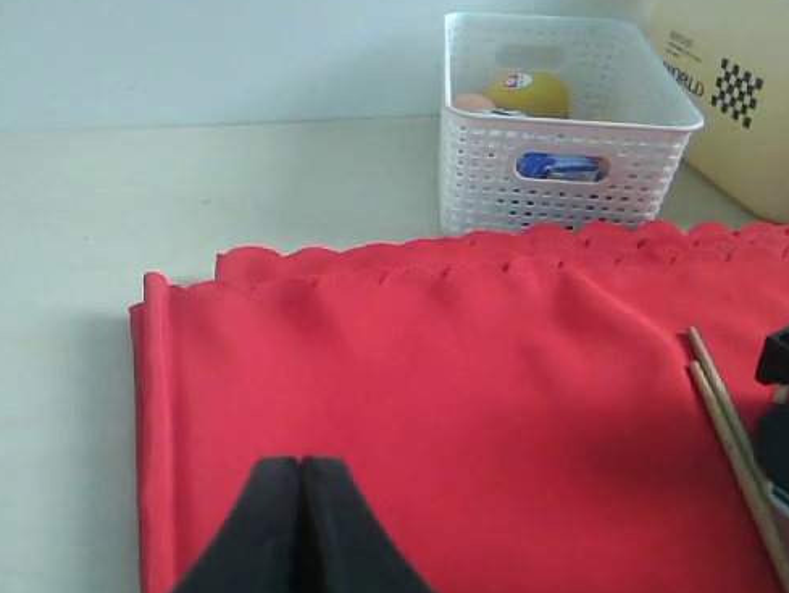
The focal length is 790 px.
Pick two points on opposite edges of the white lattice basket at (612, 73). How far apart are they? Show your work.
Real size ~ 13.9 cm
Opposite edges: (440, 122), (690, 131)
Size in pixels = sqrt((690 - 440)**2 + (131 - 122)**2) = 250 px
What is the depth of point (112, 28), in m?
0.60
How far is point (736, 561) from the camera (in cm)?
31.8
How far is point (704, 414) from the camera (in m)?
0.38
